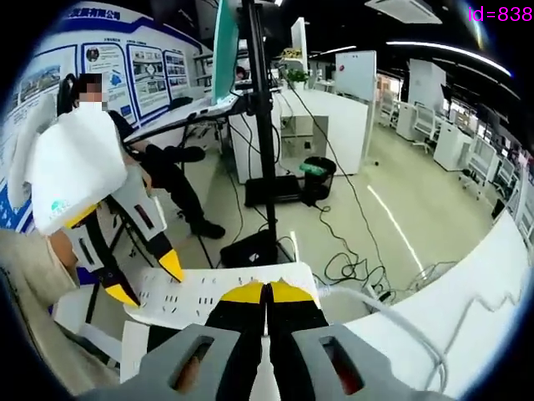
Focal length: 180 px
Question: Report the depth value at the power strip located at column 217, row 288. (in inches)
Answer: 6.4

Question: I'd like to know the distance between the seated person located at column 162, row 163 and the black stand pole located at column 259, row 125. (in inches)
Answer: 27.2

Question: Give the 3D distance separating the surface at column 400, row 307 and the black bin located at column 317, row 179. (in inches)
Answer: 49.7

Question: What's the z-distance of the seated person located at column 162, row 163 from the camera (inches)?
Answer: 34.4

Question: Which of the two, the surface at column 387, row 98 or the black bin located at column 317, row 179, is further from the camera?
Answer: surface at column 387, row 98

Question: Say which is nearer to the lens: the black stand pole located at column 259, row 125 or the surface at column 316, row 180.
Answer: black stand pole located at column 259, row 125

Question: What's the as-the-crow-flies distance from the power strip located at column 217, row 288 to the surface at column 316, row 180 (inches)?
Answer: 50.3

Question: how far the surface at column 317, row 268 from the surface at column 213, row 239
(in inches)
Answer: 28.5

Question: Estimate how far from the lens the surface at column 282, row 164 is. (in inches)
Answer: 72.7

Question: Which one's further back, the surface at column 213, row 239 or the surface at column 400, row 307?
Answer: surface at column 213, row 239

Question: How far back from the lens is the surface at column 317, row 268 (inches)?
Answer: 37.3

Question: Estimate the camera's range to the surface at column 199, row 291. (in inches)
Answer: 6.3

